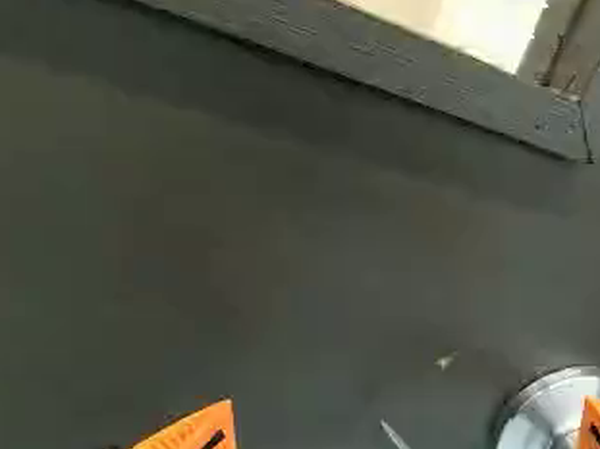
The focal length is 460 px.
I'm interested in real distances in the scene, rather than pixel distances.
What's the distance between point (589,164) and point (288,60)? ~128 mm.
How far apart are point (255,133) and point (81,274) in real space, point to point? ~83 mm.
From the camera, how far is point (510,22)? ~172 mm.
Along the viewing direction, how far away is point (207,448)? ~166 mm.
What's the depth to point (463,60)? ~158 mm.
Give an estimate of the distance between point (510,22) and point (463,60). ~33 mm.
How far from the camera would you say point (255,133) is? ~175 mm.
